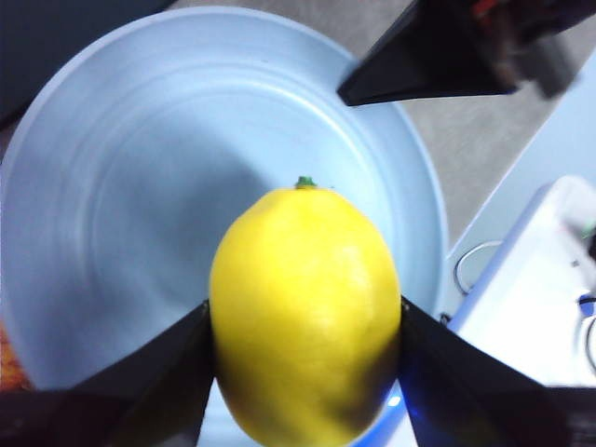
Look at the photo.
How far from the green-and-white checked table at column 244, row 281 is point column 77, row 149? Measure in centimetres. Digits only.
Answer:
No green-and-white checked table in this image
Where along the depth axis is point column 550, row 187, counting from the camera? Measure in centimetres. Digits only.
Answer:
41.0
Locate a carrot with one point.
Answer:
Not in this picture
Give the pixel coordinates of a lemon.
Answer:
column 305, row 313
